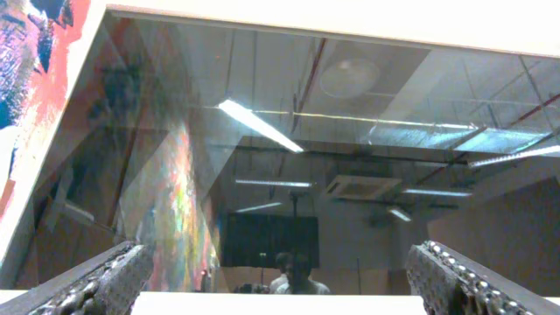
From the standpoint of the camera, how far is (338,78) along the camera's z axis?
927 millimetres

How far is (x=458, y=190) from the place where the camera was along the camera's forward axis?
0.868 metres

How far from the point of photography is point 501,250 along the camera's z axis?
802mm

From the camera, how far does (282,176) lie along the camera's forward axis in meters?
0.844

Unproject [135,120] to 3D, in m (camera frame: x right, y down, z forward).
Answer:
(-0.431, -0.110, 0.830)

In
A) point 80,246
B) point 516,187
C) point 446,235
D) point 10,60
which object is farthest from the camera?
point 516,187

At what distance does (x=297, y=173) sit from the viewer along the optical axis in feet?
2.792

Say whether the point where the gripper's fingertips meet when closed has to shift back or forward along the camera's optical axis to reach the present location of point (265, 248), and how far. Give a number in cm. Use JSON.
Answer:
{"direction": "forward", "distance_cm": 66.4}

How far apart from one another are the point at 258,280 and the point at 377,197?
41.4 cm

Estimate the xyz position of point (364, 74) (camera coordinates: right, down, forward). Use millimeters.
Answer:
(270, -273, 932)

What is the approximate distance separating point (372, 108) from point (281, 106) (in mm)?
309

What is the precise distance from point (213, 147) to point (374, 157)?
0.498 m

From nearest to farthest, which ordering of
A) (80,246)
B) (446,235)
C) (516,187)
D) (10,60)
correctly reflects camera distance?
1. (10,60)
2. (80,246)
3. (446,235)
4. (516,187)

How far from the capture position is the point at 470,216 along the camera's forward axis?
838mm

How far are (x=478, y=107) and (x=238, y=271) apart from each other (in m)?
0.935

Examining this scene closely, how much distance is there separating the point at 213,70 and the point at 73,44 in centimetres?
36.3

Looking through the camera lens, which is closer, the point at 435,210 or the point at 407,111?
the point at 435,210

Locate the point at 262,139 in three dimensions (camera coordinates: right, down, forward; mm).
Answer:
(-59, -56, 879)

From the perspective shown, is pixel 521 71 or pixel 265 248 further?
pixel 521 71

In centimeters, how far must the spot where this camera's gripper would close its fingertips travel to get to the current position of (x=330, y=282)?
71.7

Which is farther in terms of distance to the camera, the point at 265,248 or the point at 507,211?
the point at 507,211

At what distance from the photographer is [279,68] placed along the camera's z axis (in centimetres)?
90.3

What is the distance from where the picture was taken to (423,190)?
0.863 m

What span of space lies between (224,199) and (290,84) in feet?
1.370

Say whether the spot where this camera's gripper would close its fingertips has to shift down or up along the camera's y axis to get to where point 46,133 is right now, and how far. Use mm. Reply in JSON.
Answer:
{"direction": "up", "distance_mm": 94}

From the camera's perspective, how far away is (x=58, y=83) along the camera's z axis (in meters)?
0.697

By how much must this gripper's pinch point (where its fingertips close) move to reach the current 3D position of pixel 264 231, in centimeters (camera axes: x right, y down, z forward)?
(-4.7, 16.7, 68.2)
